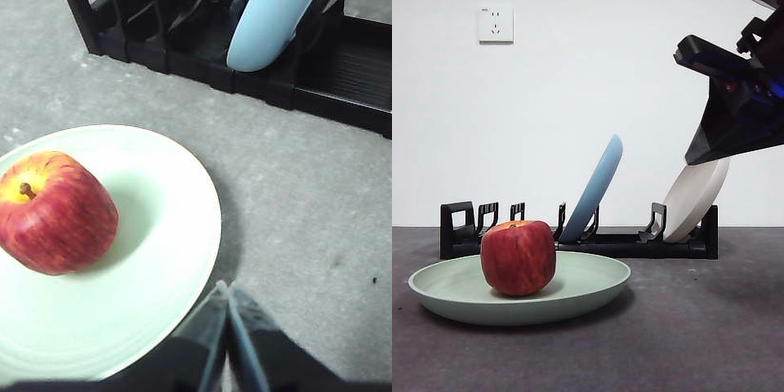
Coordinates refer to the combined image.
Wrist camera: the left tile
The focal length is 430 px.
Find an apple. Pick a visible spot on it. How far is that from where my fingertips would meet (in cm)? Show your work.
Where the fingertips would meet: at (228, 296), depth ≈ 13.4 cm
Apple: at (52, 213), depth ≈ 23.3 cm
Forward = object depth − fingertip depth = 23.3 − 13.4 = 9.9 cm
Right of the fingertips ≈ -9.5 cm
Down from the fingertips ≈ -2.6 cm
Total distance = √(forward² + right² + down²) = √(9.9² + (-9.5)² + (-2.6)²) = 14.0 cm
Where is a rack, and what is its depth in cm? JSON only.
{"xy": [345, 77], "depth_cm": 36.4}
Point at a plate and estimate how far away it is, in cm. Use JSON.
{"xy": [143, 272], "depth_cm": 28.0}
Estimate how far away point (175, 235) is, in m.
0.291
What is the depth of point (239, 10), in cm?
28.3
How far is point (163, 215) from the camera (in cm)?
30.3
